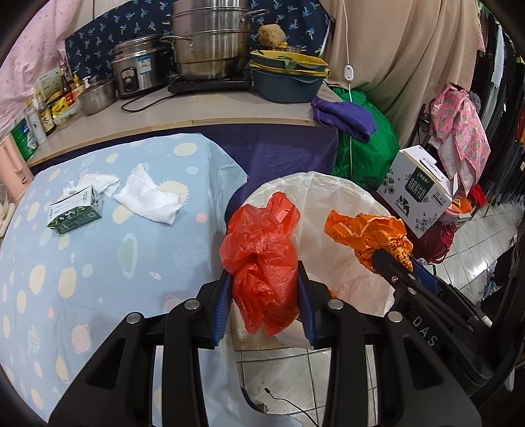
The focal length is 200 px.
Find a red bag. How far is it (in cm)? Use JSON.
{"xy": [258, 251], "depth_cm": 10.0}
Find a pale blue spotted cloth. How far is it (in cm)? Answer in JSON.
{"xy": [164, 273], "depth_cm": 23.2}
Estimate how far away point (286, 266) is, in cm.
10.3
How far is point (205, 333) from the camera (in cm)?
6.2
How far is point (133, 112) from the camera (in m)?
0.483
